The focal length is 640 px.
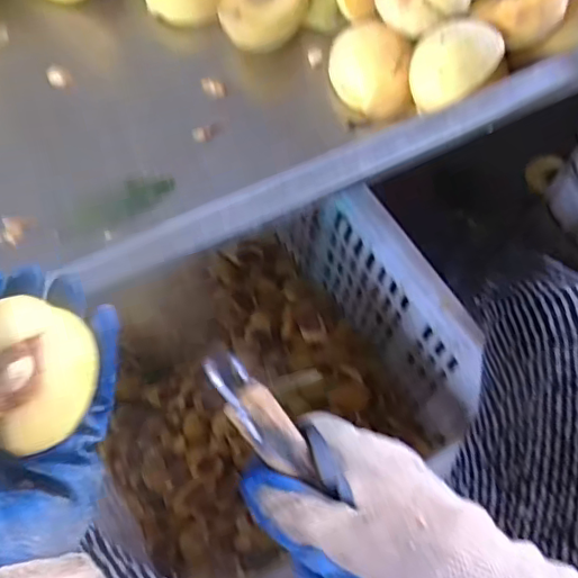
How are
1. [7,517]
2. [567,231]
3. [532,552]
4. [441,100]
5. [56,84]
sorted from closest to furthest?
[7,517] < [532,552] < [441,100] < [56,84] < [567,231]

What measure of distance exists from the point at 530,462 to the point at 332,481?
0.581ft

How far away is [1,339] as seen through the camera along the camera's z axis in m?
0.27

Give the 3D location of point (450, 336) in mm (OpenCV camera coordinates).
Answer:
(137, 41, 546)

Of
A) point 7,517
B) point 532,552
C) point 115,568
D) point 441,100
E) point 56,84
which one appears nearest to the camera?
point 7,517

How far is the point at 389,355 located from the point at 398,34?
0.36m

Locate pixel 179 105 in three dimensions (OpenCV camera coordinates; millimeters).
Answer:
(-80, -135, 469)

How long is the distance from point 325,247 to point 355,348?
0.12m

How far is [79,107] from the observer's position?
1.528 feet

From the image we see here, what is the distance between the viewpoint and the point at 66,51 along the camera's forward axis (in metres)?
0.49

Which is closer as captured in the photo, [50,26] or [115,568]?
[115,568]

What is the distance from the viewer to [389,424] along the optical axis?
2.299 feet

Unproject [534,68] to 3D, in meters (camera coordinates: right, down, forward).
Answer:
(0.157, -0.142, 0.412)

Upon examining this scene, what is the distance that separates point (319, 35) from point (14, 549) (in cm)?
41.3

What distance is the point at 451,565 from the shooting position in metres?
0.25

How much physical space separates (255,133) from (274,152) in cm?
2.4

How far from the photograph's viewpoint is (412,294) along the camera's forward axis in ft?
1.86

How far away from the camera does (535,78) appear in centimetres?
40.9

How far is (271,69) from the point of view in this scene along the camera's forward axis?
0.48 meters

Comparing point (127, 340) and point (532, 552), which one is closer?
point (532, 552)

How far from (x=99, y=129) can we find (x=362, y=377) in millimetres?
382

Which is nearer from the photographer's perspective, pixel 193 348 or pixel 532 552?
pixel 532 552

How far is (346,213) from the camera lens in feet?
1.98
